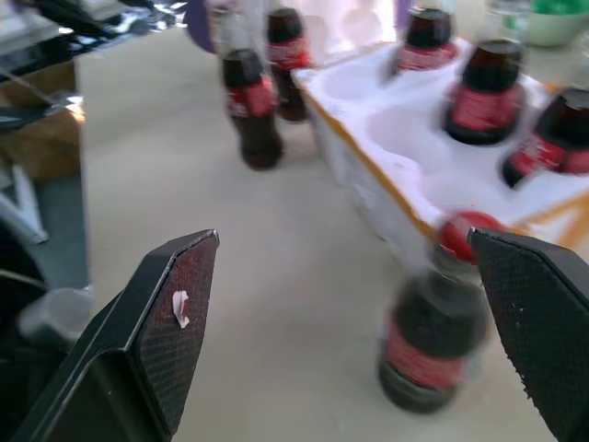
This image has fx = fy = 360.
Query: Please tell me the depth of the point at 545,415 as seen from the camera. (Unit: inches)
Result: 2.7 in
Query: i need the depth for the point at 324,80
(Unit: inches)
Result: 13.9 in
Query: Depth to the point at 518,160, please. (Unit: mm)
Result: 257 mm
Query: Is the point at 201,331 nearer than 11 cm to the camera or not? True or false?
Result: True
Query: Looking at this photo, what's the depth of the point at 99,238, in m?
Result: 0.424 m
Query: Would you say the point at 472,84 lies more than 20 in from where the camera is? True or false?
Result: False
